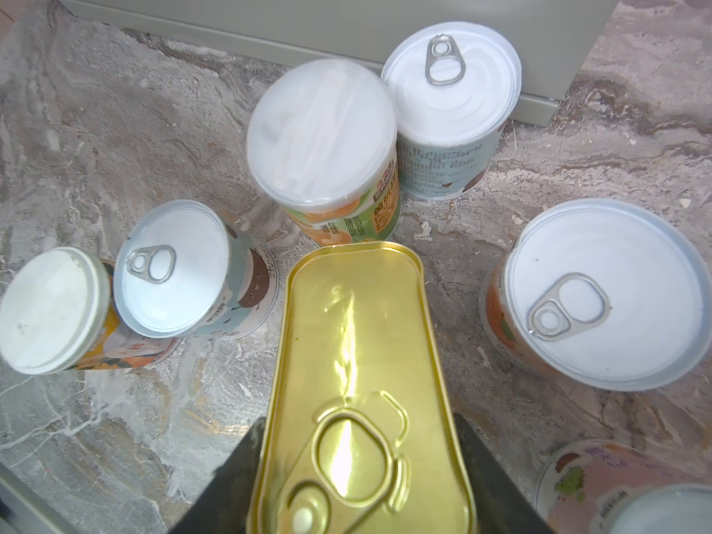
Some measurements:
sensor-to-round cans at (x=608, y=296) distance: 13 cm
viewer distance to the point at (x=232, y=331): 20 cm
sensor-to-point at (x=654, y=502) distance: 11 cm
